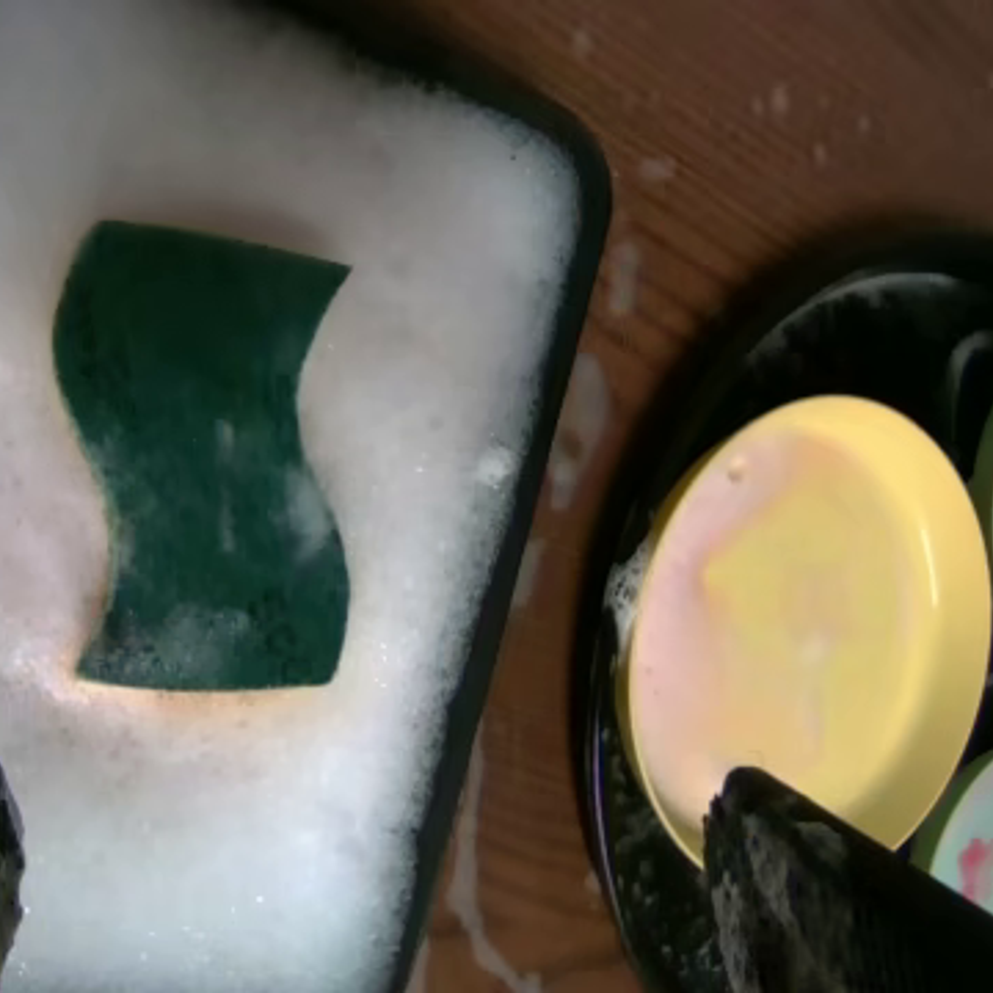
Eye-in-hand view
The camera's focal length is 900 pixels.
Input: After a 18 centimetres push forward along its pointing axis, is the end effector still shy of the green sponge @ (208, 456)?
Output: no
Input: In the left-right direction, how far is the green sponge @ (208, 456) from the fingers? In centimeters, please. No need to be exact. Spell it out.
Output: left four centimetres
